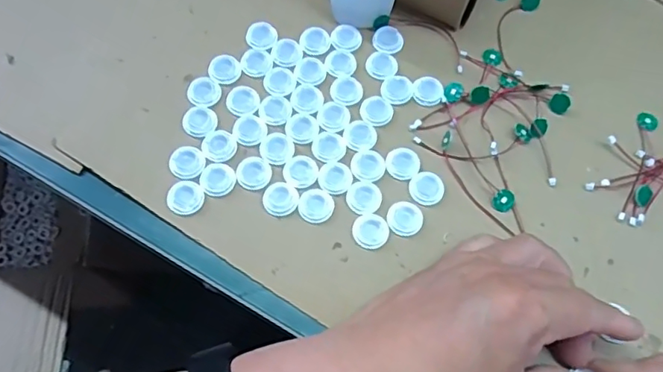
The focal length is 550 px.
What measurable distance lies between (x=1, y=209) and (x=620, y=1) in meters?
1.111

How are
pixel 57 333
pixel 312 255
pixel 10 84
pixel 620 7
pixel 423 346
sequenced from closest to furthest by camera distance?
pixel 423 346 → pixel 312 255 → pixel 10 84 → pixel 620 7 → pixel 57 333

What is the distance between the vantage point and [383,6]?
1.322ft

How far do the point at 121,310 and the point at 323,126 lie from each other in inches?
33.09

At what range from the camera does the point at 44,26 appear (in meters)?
0.405

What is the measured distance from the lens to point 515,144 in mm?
377

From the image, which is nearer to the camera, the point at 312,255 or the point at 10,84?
the point at 312,255

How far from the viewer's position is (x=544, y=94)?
395 mm

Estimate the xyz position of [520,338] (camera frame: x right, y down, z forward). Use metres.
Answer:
(0.091, 0.073, 0.265)

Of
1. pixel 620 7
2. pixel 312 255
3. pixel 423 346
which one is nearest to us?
pixel 423 346

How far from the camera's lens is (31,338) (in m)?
0.738

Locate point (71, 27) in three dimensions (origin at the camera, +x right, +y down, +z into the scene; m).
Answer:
(-0.191, -0.116, 0.407)

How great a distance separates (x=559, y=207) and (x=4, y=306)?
0.737 meters

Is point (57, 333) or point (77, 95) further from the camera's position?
point (57, 333)

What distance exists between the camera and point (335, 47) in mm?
406

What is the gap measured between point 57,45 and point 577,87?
38.1cm

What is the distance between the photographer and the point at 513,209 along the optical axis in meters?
0.364

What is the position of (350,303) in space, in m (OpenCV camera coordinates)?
(0.011, 0.072, 0.336)

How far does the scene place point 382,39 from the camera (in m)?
0.411

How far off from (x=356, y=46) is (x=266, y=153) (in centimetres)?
10.9

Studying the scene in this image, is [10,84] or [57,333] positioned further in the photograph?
[57,333]

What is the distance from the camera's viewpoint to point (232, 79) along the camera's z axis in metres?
0.392
